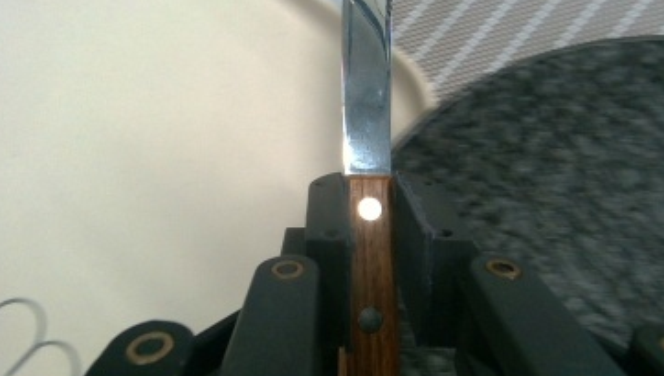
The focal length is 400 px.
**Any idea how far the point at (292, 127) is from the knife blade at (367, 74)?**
60 mm

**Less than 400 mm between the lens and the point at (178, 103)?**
yes

